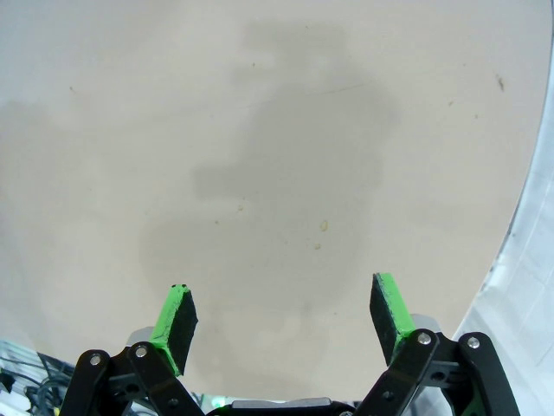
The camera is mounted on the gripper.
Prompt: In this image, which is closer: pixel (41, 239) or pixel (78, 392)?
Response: pixel (78, 392)

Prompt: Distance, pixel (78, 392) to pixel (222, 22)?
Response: 24.8 cm

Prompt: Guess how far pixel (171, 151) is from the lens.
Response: 25.2 cm

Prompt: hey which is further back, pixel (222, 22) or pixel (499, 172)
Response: pixel (499, 172)

